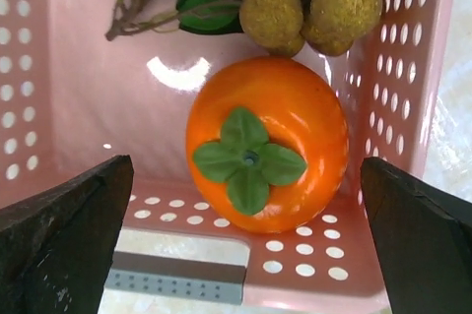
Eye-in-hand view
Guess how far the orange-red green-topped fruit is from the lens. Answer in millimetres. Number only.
171
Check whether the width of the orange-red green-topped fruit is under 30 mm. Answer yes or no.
No
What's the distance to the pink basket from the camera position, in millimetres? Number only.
231
